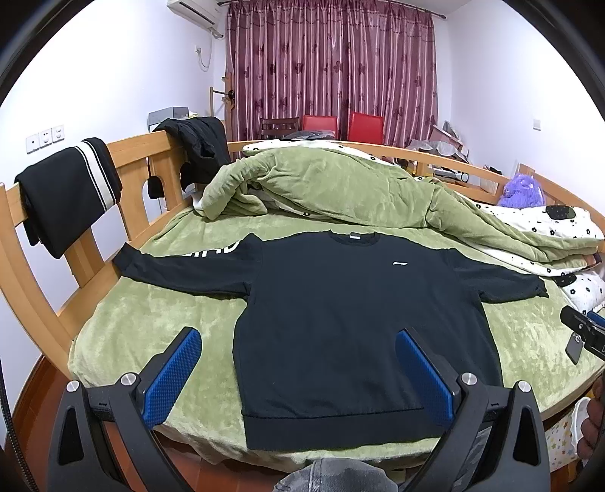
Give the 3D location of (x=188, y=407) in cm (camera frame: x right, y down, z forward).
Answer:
(-17.7, 23.0, 28.8)

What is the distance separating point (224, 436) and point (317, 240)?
22.66 inches

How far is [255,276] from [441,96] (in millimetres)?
2896

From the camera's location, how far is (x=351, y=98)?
194.4cm

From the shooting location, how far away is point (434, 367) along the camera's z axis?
77mm

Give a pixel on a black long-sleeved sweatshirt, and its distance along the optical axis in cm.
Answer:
(340, 310), 46.4 cm

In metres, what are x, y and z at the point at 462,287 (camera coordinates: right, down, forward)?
(0.441, 0.064, 0.514)

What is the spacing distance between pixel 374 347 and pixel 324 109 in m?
2.406

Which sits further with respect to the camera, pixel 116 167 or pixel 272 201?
pixel 272 201

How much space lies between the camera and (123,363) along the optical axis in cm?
31.6

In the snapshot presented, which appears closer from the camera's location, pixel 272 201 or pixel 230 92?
pixel 272 201

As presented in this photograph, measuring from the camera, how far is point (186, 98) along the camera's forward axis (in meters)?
1.523

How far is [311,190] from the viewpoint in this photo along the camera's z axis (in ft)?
2.725

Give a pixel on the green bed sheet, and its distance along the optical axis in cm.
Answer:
(151, 326), 41.1 cm

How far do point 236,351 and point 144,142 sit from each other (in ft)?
2.399

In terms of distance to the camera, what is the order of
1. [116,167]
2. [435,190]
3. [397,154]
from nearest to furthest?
[116,167]
[435,190]
[397,154]

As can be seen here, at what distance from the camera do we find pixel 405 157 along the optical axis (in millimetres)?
1067

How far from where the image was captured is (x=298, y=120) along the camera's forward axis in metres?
2.068

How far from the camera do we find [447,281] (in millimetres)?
542
